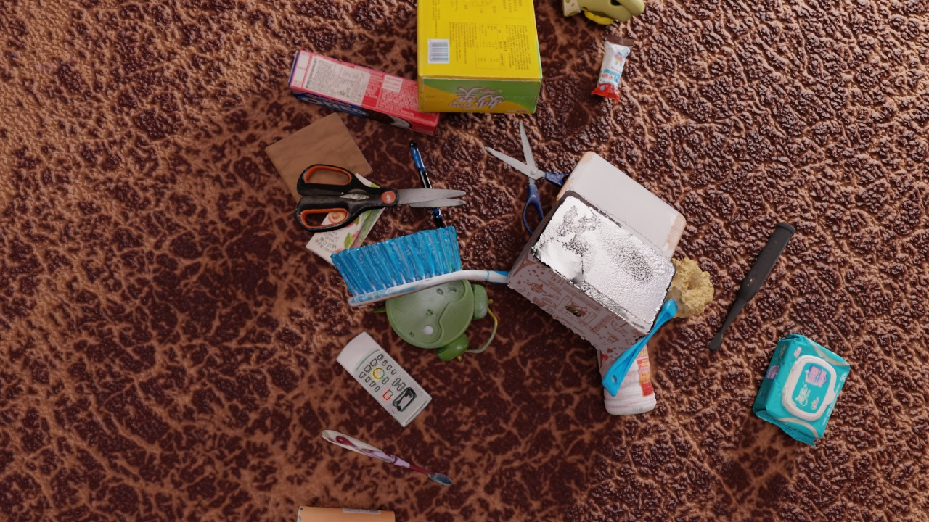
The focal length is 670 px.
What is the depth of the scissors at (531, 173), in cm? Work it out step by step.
Edges: (487, 146), (542, 219)
Actual span parallel to the image plane ≈ 12.9 cm
Apparent span = sqrt((542 - 487)^2 + (219 - 146)^2) = 91 px
Depth = focal length * actual span / apparent span = 670 * 12.9 / 91 = 95.0 cm
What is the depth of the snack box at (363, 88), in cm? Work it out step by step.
Edges: (290, 74), (439, 115)
Actual span parallel to the image plane ≈ 21.3 cm
Apparent span = sqrt((439 - 290)^2 + (115 - 74)^2) = 155 px
Depth = focal length * actual span / apparent span = 670 * 21.3 / 155 = 92.1 cm
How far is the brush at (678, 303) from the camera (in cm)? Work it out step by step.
Edges: (695, 260), (614, 396)
Actual span parallel to the image plane ≈ 20.8 cm
Apparent span = sqrt((695 - 614)^2 + (396 - 260)^2) = 158 px
Depth = focal length * actual span / apparent span = 670 * 20.8 / 158 = 88.2 cm
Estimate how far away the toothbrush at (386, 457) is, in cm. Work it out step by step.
Edges: (322, 432), (451, 484)
Actual span parallel to the image plane ≈ 18.7 cm
Apparent span = sqrt((451 - 322)^2 + (484 - 432)^2) = 139 px
Depth = focal length * actual span / apparent span = 670 * 18.7 / 139 = 90.1 cm
